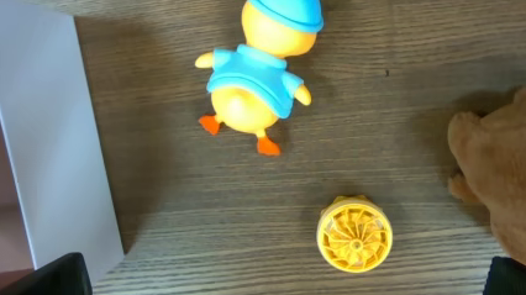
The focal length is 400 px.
In this image, is the duck at (257, 67) less than 0.08 m from the tips of the fingers?
No.
